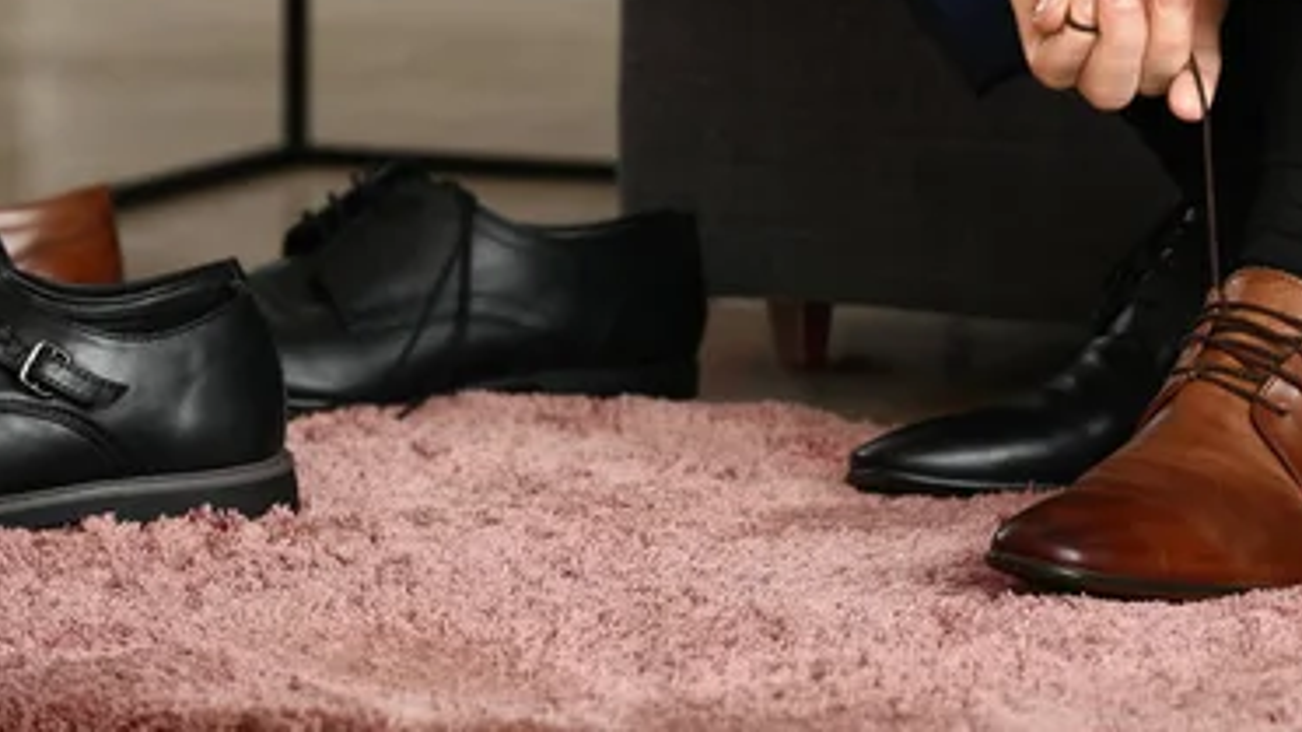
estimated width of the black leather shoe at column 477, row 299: 0.10 meters
